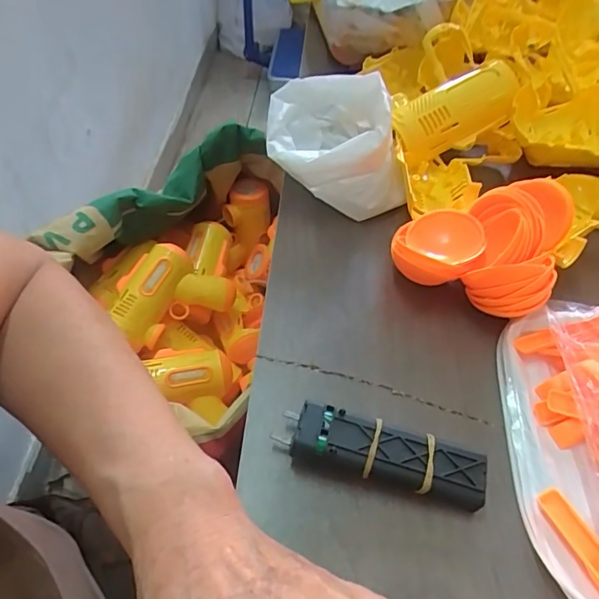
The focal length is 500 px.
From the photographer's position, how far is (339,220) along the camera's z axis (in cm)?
43.0

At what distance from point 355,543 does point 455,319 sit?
0.173m

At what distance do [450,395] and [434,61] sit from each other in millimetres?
349

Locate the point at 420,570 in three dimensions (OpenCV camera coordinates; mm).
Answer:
(64, 143, 266)

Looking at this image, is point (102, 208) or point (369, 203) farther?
point (102, 208)

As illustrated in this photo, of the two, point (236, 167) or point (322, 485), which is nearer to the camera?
point (322, 485)

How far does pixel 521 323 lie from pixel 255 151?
42.8 cm

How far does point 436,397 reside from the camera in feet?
1.073

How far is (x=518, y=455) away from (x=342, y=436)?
0.367 feet

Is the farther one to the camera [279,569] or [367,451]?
[367,451]

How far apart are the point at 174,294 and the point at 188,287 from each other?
0.019m

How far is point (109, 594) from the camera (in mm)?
350

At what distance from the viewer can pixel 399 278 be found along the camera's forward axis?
393mm

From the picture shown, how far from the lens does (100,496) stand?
0.755ft

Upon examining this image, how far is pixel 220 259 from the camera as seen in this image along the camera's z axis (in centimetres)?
66.5

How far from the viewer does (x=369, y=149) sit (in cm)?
39.7

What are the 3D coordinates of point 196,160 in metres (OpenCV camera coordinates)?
(-0.129, -0.175, 0.632)

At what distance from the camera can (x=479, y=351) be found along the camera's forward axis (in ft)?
1.146

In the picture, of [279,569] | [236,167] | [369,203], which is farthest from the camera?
[236,167]

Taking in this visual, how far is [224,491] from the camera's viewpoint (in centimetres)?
23.7

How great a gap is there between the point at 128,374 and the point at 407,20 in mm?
460

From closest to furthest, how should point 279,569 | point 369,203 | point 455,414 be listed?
point 279,569 < point 455,414 < point 369,203

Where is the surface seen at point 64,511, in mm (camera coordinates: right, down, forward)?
(-183, 165, 392)
